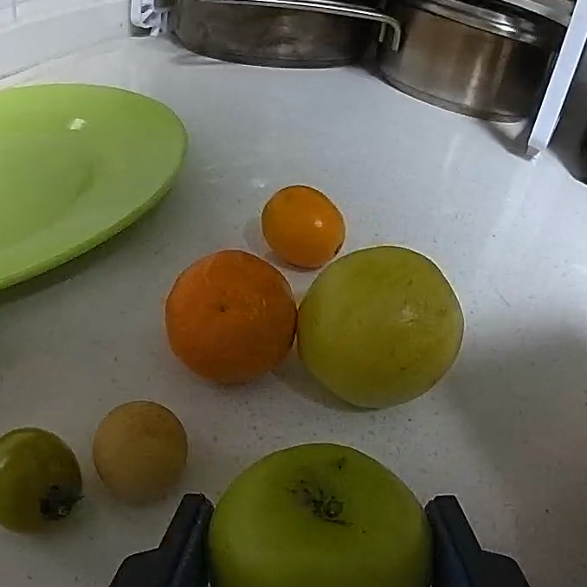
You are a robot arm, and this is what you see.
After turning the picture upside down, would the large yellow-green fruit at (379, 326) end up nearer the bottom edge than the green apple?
yes
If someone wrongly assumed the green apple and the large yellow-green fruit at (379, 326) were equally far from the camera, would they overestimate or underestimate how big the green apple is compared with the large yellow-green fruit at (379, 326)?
overestimate
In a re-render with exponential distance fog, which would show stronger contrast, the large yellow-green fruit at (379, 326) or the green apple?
the green apple
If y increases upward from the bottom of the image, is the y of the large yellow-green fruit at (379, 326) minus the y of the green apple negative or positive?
positive
